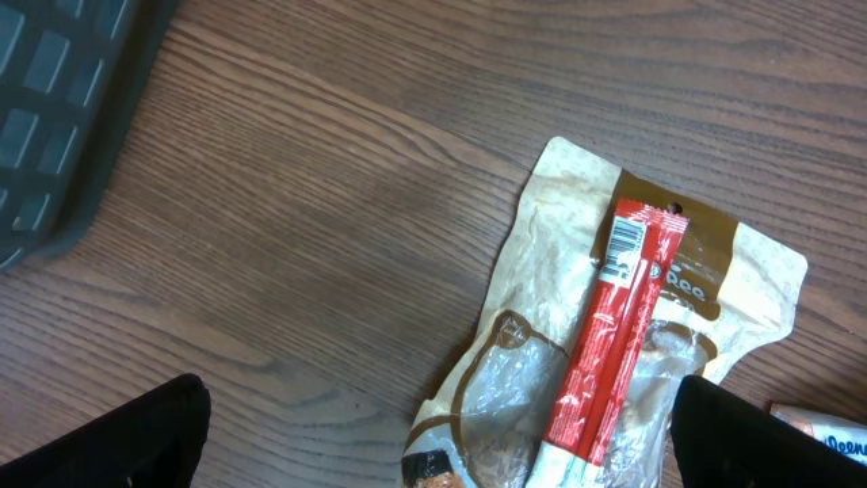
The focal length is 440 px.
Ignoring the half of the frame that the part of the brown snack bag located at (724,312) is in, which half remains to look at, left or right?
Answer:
left
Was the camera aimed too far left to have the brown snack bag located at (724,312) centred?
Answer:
yes
